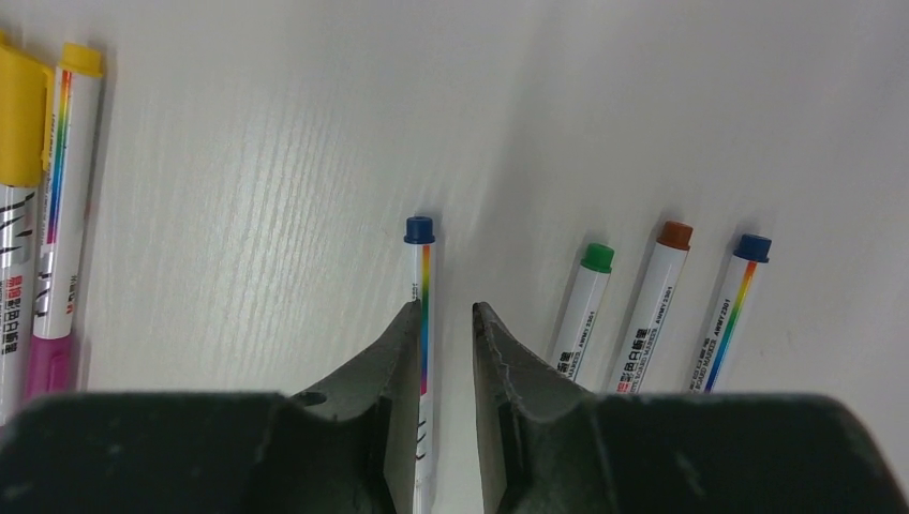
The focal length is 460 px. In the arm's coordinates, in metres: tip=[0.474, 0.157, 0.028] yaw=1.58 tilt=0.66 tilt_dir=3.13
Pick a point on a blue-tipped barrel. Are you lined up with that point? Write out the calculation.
Blue-tipped barrel: pixel (423, 289)
Spot straight below the gripper: (446, 295)
Error right in the image ≈ -0.008 m
Error up in the image ≈ 0.003 m
Image right, in the arm's axes = (cos(yaw), sin(yaw)) = (cos(1.58), sin(1.58)) = (-0.009, 1.000)
Image up, in the arm's axes = (-sin(yaw), cos(yaw)) = (-1.000, -0.009)
Move = error right * image right + error up * image up = -0.008 * (-0.009, 1.000) + 0.003 * (-1.000, -0.009) = (-0.003, -0.008) m
Goal = tip + move = (0.474, 0.157) + (-0.003, -0.008) = (0.471, 0.149) m
Length of the move = sqrt((-0.003)^2 + (-0.008)^2) = 0.009 m
Lined up (within 0.02 m)? 0.009 < 0.02, so yes
